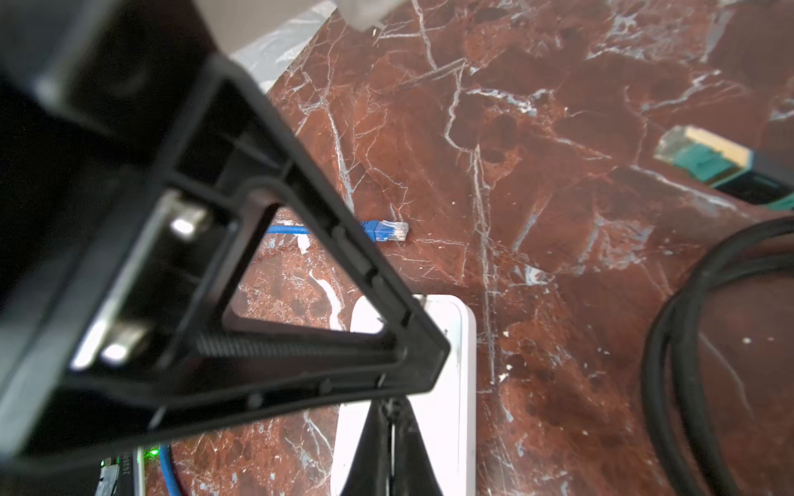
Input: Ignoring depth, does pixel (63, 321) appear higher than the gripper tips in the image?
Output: Yes.
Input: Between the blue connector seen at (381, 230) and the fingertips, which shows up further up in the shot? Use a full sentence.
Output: The blue connector seen at (381, 230) is further up in the shot.
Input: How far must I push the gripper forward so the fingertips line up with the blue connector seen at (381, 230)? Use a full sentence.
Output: The along-axis distance from the fingertips to the blue connector seen at (381, 230) works out to 4.6 in.
